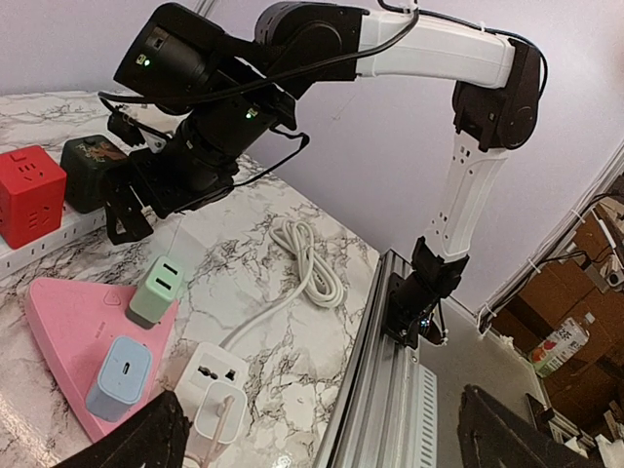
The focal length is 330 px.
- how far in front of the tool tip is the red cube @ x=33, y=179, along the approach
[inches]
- 5.1 in
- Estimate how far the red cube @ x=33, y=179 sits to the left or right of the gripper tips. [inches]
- left: 8.9 in
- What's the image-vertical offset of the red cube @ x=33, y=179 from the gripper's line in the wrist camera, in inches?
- up: 2.0 in
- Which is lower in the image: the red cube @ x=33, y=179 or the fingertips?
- the fingertips
